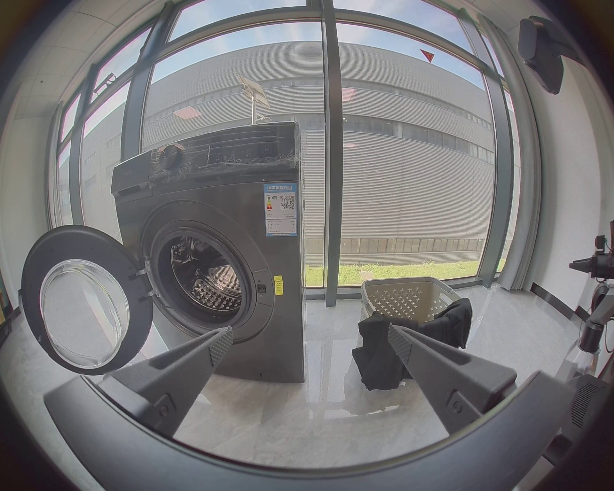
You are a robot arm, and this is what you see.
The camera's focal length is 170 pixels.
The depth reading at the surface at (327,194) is 0.858m.
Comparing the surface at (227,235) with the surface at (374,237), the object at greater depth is the surface at (374,237).
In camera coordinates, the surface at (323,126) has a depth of 0.832m.
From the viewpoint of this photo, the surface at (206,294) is 0.570m away.
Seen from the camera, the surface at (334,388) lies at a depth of 0.520m.
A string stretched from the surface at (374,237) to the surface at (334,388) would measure 0.872m.
